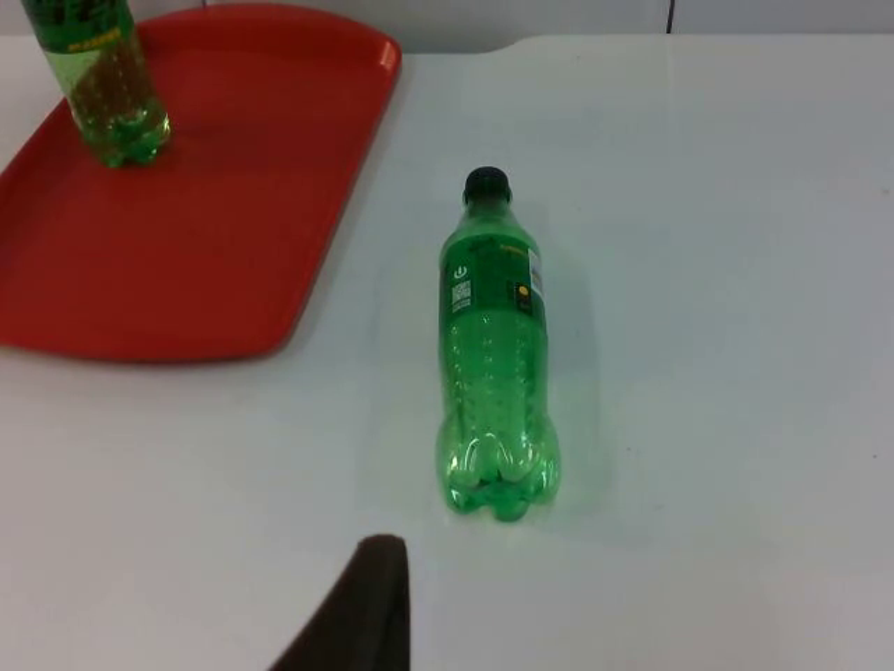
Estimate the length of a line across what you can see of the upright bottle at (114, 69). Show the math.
Physical span: about 5.9 cm
Edge pixels: (62, 90), (143, 58)
Span in the image = sqrt((143 - 62)^2 + (90 - 58)^2) = 87 px
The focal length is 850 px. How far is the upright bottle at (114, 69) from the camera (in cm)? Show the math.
Distance = focal length * physical span / span in the image = 850 * 5.9 / 87 = 57.6 cm
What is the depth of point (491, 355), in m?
0.434
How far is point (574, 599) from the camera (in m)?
0.407
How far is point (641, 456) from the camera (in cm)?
45.5
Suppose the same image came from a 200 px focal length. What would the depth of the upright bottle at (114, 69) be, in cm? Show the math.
Distance = focal length * physical span / span in the image = 200 * 5.9 / 87 = 13.6 cm
